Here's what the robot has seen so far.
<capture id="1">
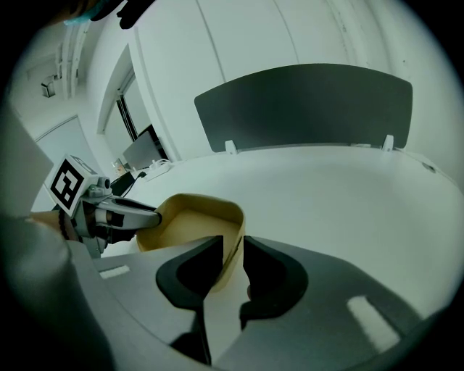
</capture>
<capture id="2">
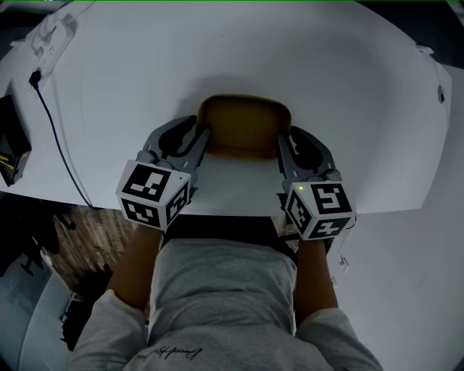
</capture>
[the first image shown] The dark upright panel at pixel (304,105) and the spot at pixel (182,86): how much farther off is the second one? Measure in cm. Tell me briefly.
17.6 centimeters farther.

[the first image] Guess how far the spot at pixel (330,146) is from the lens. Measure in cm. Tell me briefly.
Maybe 28.3 centimeters.

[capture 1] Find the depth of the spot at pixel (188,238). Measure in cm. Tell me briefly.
About 15.3 centimeters.

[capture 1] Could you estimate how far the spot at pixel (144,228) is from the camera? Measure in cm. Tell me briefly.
14.3 centimeters from the camera.

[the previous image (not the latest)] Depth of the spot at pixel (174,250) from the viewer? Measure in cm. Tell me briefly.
6.8 centimeters or so.

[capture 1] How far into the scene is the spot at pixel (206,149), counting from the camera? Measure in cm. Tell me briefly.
It's 59.3 centimeters away.

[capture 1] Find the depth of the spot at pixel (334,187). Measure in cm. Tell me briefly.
It's roughly 16.5 centimeters from the lens.

